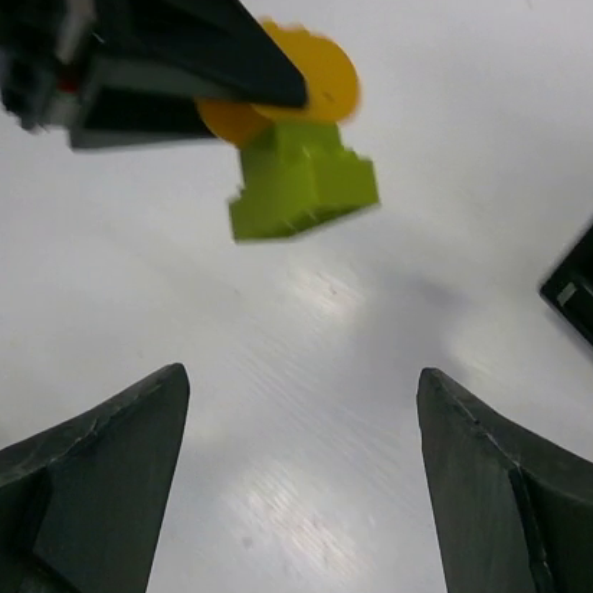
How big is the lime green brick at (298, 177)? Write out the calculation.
Physical size ≈ 5.2 cm
Edge pixels: (243, 185), (371, 167)
Apparent size = √((371 - 243)² + (185 - 167)²) = 129 px
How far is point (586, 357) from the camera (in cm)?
33.3
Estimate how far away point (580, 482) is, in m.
0.07
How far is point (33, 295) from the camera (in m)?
0.49
